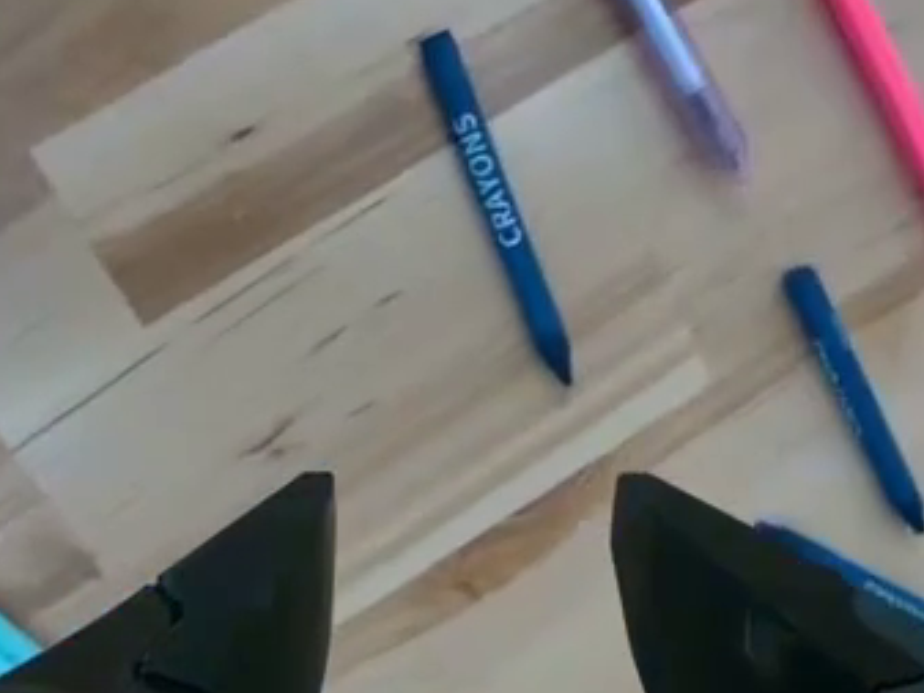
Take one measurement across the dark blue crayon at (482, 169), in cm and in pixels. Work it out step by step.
Actual span ≈ 8.9 cm
Edges: (430, 33), (564, 384)
Span in pixels = sqrt((564 - 430)^2 + (384 - 33)^2) = 376 px
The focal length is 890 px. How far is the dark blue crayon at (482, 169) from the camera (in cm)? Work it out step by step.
Distance from the camera = focal length * actual span / span in pixels = 890 * 8.9 / 376 = 21.1 cm
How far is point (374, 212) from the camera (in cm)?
20.6
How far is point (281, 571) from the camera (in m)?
0.078
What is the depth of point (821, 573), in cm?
7.9
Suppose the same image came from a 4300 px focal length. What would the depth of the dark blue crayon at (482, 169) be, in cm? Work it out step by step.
Distance from the camera = focal length * actual span / span in pixels = 4300 * 8.9 / 376 = 101.8 cm
